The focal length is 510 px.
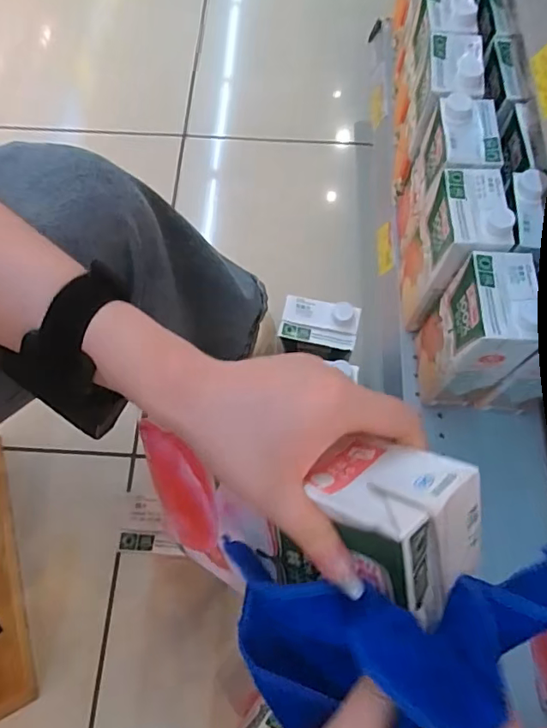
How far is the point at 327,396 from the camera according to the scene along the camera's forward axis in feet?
0.735

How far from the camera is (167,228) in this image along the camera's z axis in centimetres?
41.7

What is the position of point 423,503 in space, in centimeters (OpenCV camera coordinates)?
(5.9, 5.4, 20.0)

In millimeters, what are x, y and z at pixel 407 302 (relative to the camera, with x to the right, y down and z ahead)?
(166, -76, 636)

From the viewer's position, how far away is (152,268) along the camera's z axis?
362 millimetres

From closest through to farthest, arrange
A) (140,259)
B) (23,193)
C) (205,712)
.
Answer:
(23,193) → (140,259) → (205,712)

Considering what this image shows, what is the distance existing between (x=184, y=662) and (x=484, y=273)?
0.590 metres

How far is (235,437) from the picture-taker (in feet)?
0.732

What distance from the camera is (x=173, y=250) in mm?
432

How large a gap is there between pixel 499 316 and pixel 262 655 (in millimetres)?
353

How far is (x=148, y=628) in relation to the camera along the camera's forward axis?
0.669 metres

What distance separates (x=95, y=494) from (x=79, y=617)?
15.5cm

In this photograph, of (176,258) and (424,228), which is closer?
(176,258)

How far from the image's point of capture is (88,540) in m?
0.697

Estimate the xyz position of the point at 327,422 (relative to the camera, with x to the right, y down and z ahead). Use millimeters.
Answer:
(24, 26, 223)

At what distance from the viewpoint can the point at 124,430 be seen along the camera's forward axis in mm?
747

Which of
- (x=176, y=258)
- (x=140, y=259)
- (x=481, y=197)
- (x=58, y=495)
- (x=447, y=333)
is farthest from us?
(x=58, y=495)

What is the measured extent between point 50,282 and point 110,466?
537mm

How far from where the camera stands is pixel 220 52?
168.0 cm

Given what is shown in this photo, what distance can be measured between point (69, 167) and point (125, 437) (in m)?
0.503

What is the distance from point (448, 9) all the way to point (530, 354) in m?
0.415

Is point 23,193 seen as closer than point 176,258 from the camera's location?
Yes
